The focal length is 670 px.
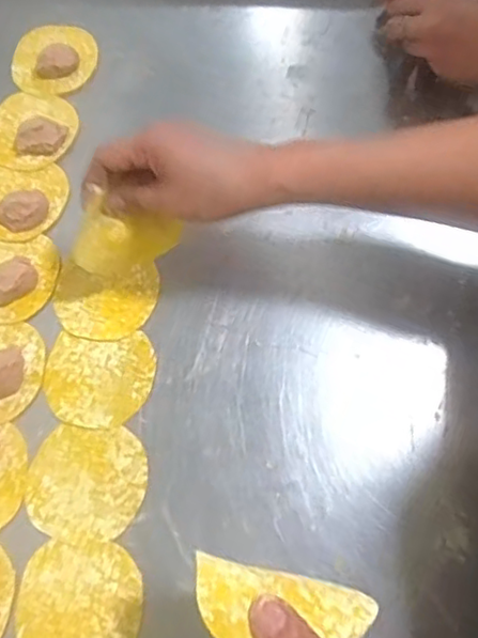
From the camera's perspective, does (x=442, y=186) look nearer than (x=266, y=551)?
Yes

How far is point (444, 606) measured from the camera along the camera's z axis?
472 millimetres

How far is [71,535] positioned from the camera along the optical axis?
18.87 inches

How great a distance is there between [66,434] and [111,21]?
0.387 m

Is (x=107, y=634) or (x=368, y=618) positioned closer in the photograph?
(x=368, y=618)

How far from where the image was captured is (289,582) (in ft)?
1.180

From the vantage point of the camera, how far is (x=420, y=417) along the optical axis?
500 millimetres

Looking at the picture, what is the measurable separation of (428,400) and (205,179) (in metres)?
0.230

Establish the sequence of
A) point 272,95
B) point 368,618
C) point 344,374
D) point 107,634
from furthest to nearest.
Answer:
point 272,95
point 344,374
point 107,634
point 368,618

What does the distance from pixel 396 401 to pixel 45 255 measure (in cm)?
29.0

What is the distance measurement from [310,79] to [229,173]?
23.4 centimetres

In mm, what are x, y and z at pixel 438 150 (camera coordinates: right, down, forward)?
(117, -99, 387)

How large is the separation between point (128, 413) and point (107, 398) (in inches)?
0.76

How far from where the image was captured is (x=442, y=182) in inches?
15.14

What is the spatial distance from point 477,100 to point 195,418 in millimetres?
364

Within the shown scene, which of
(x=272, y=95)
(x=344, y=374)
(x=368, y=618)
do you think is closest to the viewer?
(x=368, y=618)

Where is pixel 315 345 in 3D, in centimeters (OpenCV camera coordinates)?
(5.7, 1.7, 51.8)

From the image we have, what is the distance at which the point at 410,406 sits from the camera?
0.502m

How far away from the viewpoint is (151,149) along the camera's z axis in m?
0.412

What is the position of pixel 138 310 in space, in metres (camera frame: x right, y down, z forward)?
(-0.078, -0.008, 0.525)

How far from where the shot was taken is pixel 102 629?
466 mm

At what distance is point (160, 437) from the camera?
50.0 cm
